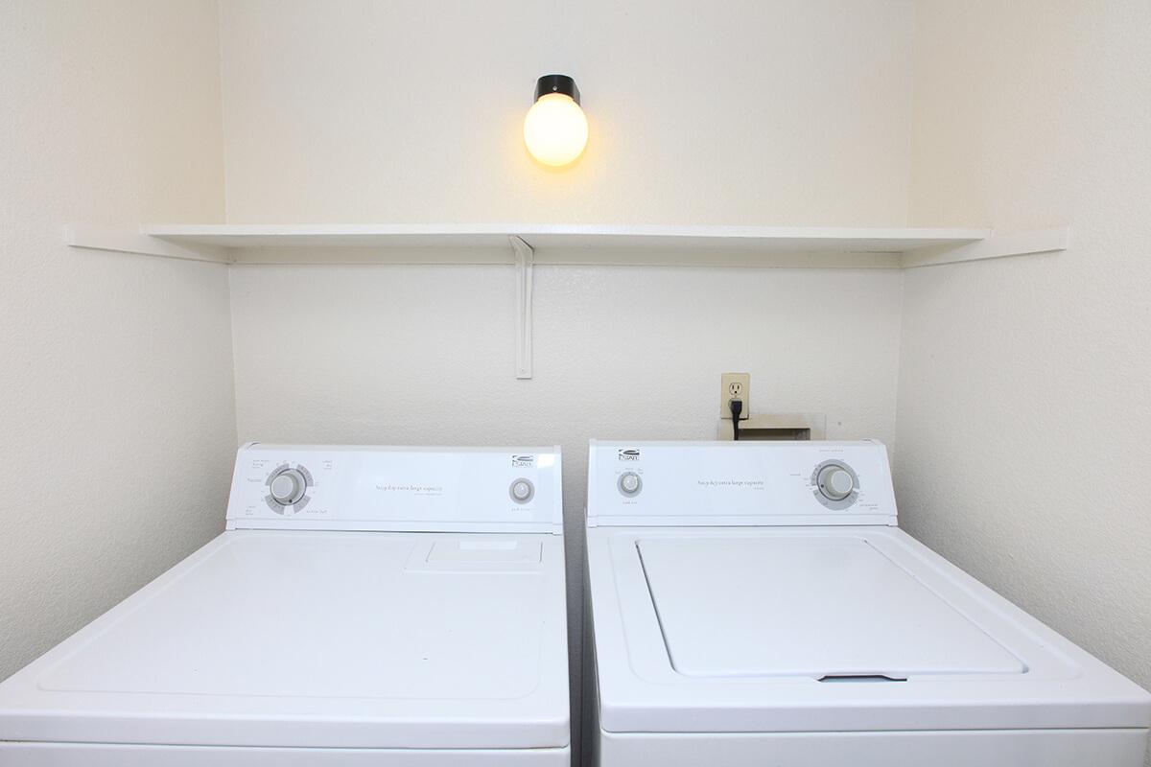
length the illuminated light bulb seen at <556, 122> please
Answer in m. -> ~0.18 m
The illuminated light bulb seen at <556, 122>: how wide in m? -> ~0.12 m
how wide is the shelf bracket, more than 0.02 m? (yes/no) -> yes
How big is the shelf bracket along its longest side in m? -> ~0.30 m
Is it the illuminated light bulb seen at <556, 122> or the washer lid seen at <806, 611> that's farther from the camera? -> the illuminated light bulb
In the actual world, the illuminated light bulb seen at <556, 122> is how far from the washer lid seen at <806, 611> in m? -> ~0.98 m
